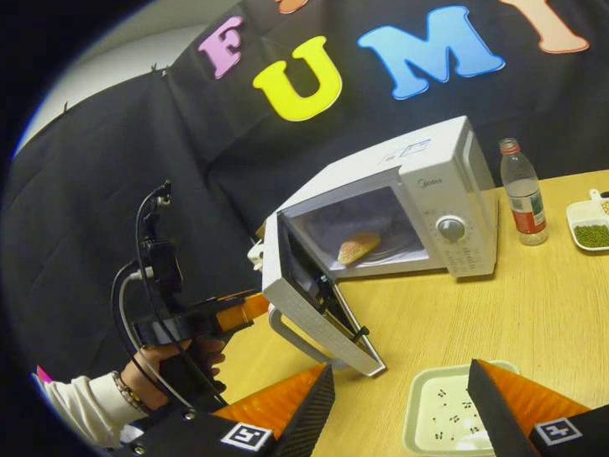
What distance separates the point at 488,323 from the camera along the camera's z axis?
11.99 inches

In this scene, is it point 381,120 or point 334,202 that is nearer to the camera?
point 334,202

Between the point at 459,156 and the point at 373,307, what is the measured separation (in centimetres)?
35.8

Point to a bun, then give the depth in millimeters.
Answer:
[359, 244], 601 millimeters

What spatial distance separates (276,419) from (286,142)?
0.97 m

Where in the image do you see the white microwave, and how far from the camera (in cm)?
(438, 175), 33.0 cm

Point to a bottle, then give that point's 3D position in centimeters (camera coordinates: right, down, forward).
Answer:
(524, 191), at (34.4, -8.1, 32.5)

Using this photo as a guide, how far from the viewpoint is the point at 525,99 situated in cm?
46.6

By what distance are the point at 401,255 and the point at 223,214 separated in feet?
2.98

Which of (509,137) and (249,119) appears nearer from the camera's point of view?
(509,137)

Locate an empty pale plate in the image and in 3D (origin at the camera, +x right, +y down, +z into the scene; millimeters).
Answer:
(445, 410), at (157, 264, 233)

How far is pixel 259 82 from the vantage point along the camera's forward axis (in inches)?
34.06

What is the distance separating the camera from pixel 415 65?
1.972 ft

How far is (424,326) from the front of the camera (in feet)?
1.25

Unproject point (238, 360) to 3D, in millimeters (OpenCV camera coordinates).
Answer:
(-215, 400, 666)

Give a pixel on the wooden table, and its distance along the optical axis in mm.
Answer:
(598,326), 163 mm

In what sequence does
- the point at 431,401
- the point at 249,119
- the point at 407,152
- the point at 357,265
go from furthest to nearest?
1. the point at 249,119
2. the point at 357,265
3. the point at 407,152
4. the point at 431,401

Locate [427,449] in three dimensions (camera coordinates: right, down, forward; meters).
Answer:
(0.118, 0.306, 0.196)

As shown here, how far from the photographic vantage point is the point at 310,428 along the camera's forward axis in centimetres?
9.2

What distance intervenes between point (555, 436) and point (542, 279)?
0.40 m

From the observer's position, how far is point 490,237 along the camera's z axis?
1.225 feet

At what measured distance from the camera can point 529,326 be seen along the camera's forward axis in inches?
9.84
